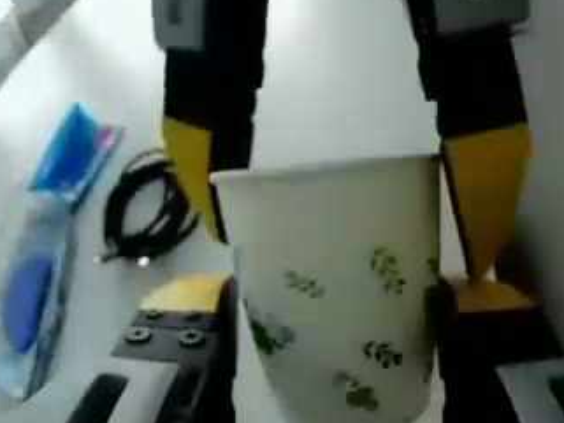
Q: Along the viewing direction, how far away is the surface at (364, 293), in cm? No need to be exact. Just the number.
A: 8
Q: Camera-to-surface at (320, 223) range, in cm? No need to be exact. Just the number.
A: 8
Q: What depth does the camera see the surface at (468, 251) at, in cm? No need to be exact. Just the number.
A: 9
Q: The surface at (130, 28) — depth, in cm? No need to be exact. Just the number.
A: 65
